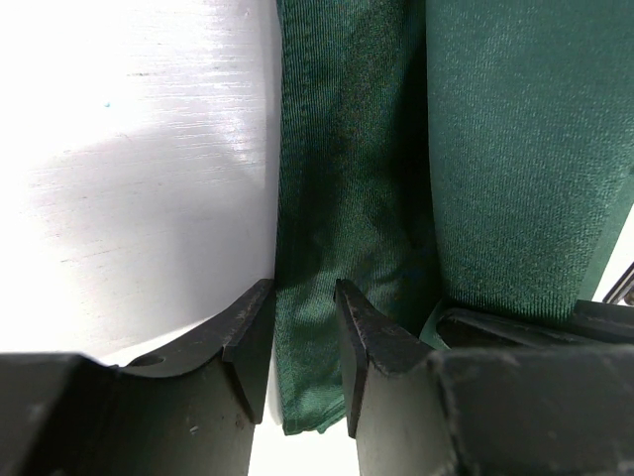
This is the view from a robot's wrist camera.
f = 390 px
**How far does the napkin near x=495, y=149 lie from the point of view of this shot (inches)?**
3.7in, roughly.

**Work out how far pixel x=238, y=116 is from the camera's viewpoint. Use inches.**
4.5in.

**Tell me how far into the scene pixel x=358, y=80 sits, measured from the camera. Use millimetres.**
I'd estimate 118mm.

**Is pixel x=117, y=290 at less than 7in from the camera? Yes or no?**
yes

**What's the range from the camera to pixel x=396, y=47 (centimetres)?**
Estimated at 11.6cm.

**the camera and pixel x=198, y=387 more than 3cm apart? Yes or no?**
yes

